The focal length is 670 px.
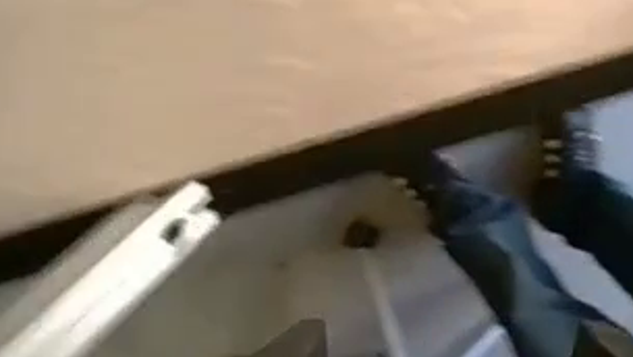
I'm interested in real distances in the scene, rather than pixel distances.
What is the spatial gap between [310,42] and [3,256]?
0.142 meters

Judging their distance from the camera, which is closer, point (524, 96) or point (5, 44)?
point (5, 44)

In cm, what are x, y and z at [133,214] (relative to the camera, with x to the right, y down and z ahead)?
(-7.1, 1.5, 26.8)

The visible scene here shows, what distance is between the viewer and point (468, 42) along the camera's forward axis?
0.261 m

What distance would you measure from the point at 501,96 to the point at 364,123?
59 mm

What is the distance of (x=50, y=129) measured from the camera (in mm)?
244

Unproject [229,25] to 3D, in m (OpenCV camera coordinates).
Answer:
(-0.029, -0.052, 0.239)

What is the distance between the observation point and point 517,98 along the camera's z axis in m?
0.278

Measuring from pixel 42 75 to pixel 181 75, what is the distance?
0.045 m

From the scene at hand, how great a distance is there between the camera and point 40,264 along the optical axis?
0.269m

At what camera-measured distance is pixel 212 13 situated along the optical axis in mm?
236

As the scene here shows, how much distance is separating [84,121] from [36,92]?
0.018 meters

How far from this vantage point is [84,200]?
26.1 cm

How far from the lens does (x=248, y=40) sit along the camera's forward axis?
0.243 m

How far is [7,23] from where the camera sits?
22.5 centimetres

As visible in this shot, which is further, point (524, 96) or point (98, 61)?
point (524, 96)

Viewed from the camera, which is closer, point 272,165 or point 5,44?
point 5,44

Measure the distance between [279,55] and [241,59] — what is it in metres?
0.013

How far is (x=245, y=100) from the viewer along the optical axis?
0.254 metres

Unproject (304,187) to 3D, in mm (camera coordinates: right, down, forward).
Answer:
(-5, 4, 279)

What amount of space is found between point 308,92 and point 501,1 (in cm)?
8.1
